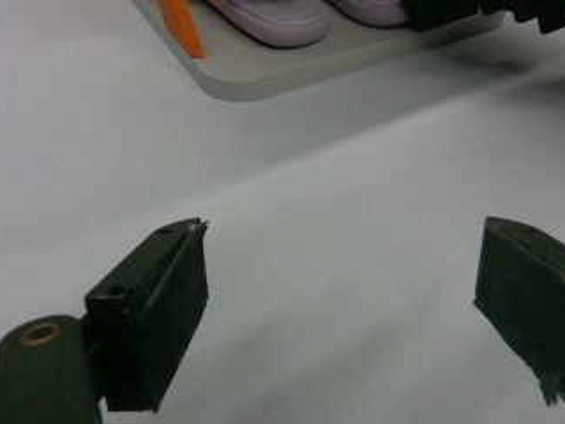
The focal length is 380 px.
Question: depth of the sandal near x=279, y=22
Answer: About 212 mm.

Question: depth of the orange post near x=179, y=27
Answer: About 200 mm.

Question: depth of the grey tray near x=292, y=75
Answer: About 207 mm.

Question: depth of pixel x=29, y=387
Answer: About 51 mm.

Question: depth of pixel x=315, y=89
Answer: About 212 mm.

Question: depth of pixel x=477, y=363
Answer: About 118 mm.

